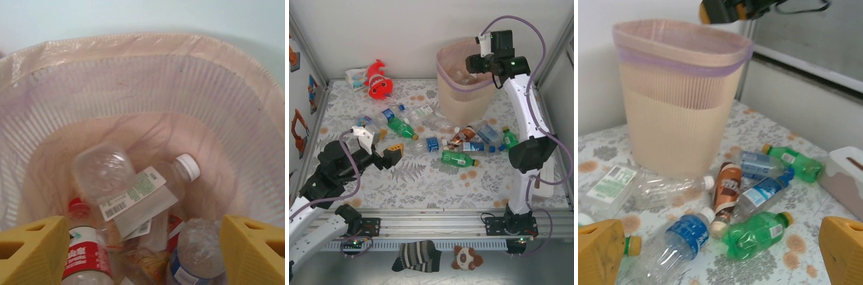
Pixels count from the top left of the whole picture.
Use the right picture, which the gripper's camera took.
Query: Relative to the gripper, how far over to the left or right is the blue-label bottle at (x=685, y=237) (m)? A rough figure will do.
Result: Maybe 0.05 m left.
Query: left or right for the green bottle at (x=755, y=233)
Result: Hmm, right.
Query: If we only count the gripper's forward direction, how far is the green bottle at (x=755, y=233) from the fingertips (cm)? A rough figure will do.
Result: 22 cm.
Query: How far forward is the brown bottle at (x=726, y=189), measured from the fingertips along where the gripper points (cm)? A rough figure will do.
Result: Roughly 32 cm.
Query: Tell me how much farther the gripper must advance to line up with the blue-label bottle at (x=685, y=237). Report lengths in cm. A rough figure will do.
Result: 20 cm along the approach axis.
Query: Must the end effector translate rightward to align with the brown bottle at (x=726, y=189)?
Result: Yes.
